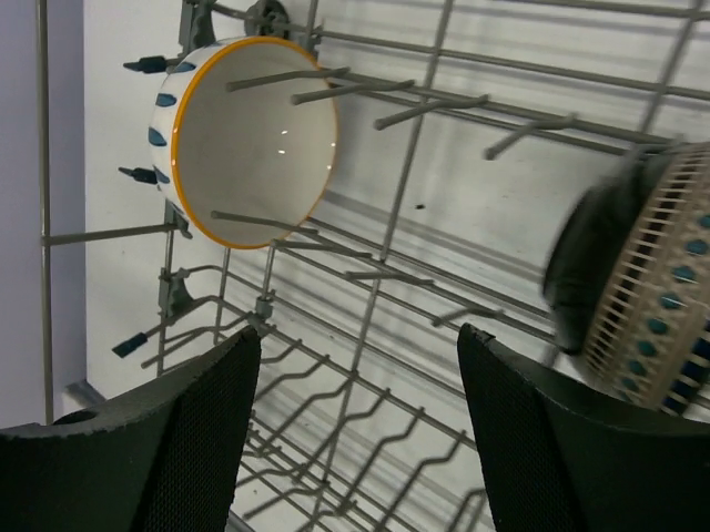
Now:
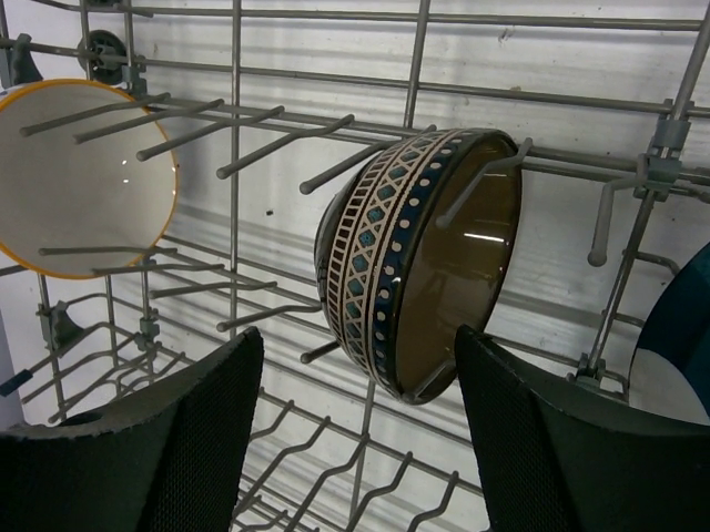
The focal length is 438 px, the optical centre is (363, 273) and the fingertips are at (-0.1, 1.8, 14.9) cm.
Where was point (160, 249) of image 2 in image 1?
[300, 229]
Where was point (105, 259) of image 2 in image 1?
[256, 231]
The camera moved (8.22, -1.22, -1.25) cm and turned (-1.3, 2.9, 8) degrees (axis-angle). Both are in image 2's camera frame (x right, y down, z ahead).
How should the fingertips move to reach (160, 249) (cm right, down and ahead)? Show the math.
Match in image 1: (300, 229)
Lens distortion: small
With the camera's turn undone = (300, 229) rotated by (1.3, -2.9, -8) degrees = (271, 229)
Shift in x = 271 - 160 = 111 px
Pixels from centre = 271 - 363 = -92 px
Depth = (focal length * move right - pixels from centre * move ahead) / shift = (438 * 8.22 - (-92) * (-1.25)) / 111 = (3600.36 - 115) / 111 = 3485.36 / 111 = 31.4 cm
Right of the camera = (x - centre x) * depth / focal length = (160 - 363) * 31.4 / 438 = -14.6 cm
Down from the camera = (y - centre y) * depth / focal length = (249 - 273) * 31.4 / 438 = -1.7 cm
From the fingertips = (right, down, depth) - fingertips = (-14.6, -1.7, 31.4) - (-0.1, 1.8, 14.9) = (-14.5, -3.5, 16.5) cm
If I closed now, would that point be between the fingertips? no
